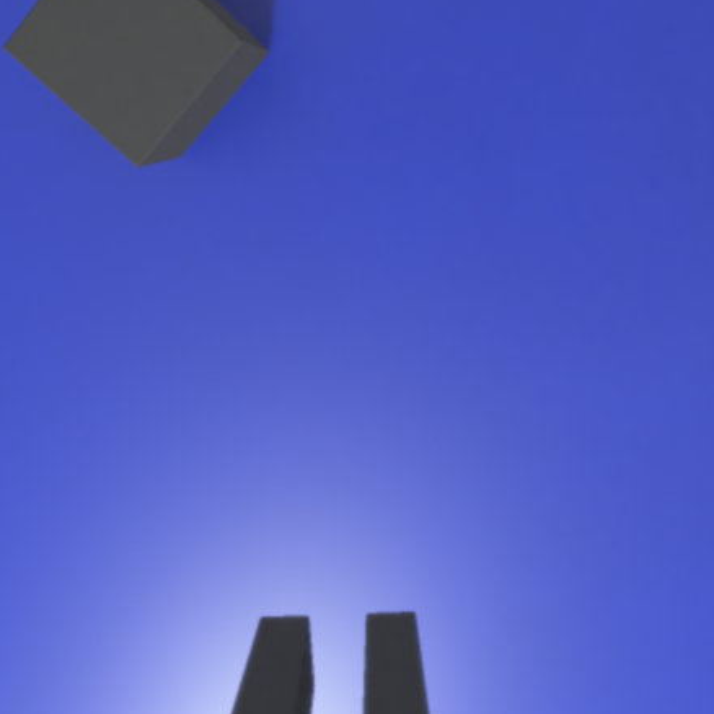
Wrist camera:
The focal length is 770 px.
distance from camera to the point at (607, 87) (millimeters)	240
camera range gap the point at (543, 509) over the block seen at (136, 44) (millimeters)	87
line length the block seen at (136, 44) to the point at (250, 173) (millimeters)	62
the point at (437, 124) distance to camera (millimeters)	246
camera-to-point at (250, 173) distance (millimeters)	254
